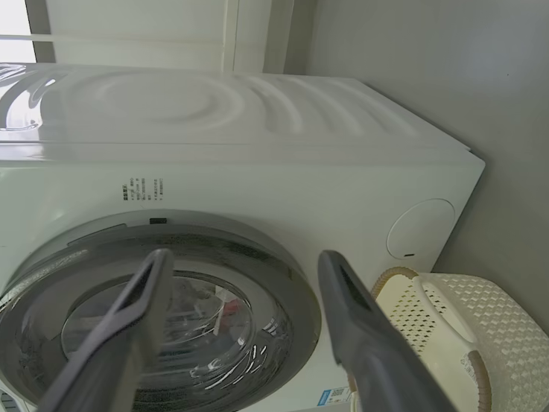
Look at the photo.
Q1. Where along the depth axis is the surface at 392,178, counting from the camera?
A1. About 488 mm.

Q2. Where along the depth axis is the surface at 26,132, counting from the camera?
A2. About 402 mm.

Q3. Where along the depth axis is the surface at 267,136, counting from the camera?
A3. About 480 mm.

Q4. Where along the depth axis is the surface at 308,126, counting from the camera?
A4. About 528 mm.

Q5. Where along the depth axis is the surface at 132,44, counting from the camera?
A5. About 1039 mm.

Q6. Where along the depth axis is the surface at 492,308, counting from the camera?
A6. About 456 mm.

